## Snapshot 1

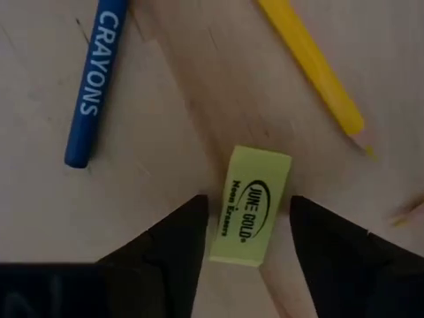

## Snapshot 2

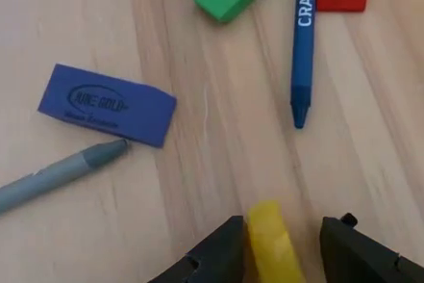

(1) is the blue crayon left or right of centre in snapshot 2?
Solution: right
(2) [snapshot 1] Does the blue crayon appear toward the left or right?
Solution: left
